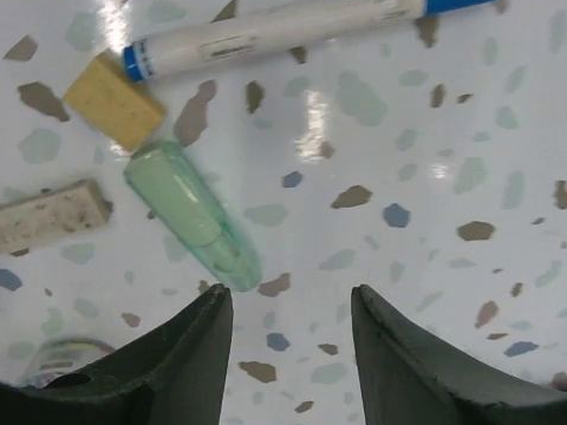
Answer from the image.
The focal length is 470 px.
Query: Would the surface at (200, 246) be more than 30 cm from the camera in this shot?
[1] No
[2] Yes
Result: [1]
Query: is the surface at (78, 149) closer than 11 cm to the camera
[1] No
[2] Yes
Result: [1]
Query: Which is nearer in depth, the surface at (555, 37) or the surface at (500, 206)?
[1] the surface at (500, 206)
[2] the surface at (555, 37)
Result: [2]
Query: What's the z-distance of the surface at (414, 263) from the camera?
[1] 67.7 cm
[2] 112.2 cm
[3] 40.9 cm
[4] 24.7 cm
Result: [4]
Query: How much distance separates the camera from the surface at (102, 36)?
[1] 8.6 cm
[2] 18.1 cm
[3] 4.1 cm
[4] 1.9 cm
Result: [2]
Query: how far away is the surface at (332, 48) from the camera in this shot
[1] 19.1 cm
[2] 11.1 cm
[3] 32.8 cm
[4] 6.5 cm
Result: [1]
